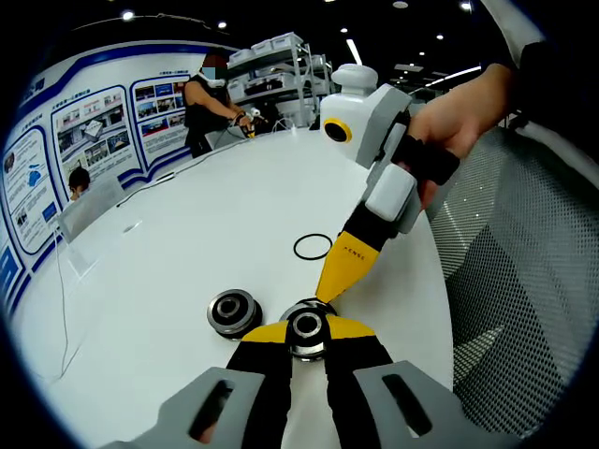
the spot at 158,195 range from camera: 53.6 centimeters
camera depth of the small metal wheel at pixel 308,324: 12.8 centimeters
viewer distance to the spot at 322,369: 10.7 centimeters
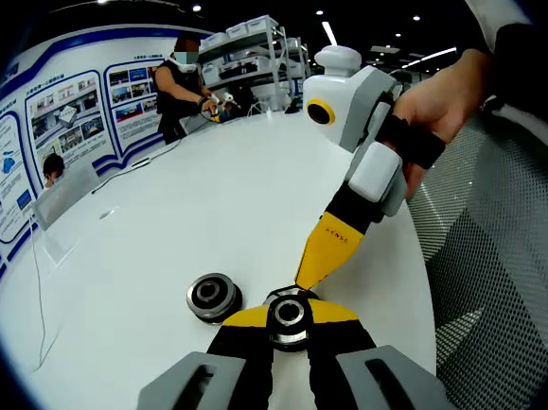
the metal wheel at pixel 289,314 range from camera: 12.0 centimeters
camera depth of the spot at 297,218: 23.5 centimeters
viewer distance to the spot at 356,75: 12.1 centimeters
